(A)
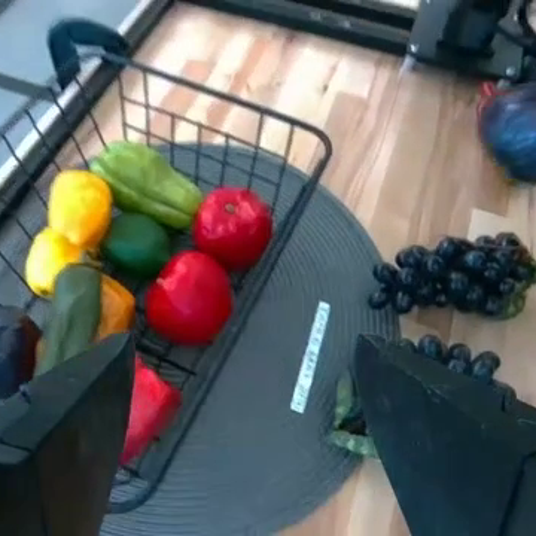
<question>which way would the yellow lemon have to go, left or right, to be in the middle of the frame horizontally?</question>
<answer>right</answer>
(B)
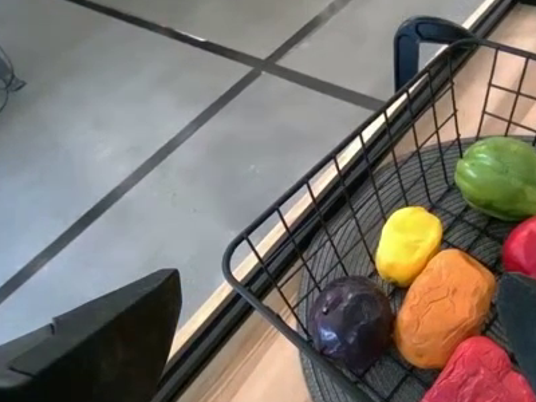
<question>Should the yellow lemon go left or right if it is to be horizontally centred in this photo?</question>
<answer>left</answer>
